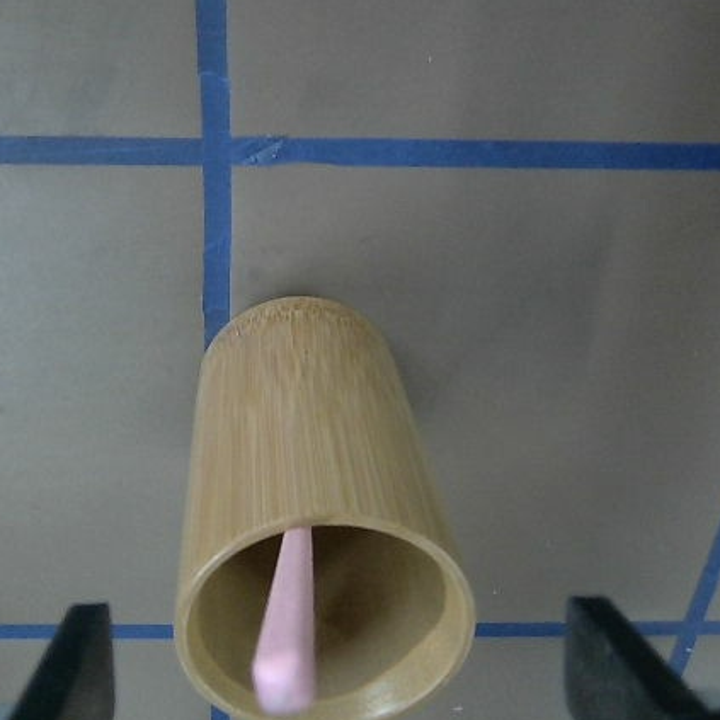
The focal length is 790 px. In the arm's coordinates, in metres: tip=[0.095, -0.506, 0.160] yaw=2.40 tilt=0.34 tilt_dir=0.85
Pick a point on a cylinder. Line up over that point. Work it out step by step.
Cylinder: pixel (303, 429)
Going straight down, the gripper lands at: (318, 466)
Error right in the image ~ -0.004 m
Error up in the image ~ -0.001 m
Image right, in the arm's axes = (cos(yaw), sin(yaw)) = (cos(2.40), sin(2.40)) = (-0.737, 0.675)
Image up, in the arm's axes = (-sin(yaw), cos(yaw)) = (-0.675, -0.737)
Move = error right * image right + error up * image up = -0.004 * (-0.737, 0.675) + (-0.001) * (-0.675, -0.737) = (0.004, -0.002) m
Target = tip + move = (0.095, -0.506) + (0.004, -0.002) = (0.099, -0.508) m
Distance to move = sqrt(0.004**2 + (-0.002)**2) = 0.004 m
Lined up before moving (within 0.02 m)? 0.004 < 0.02, so yes
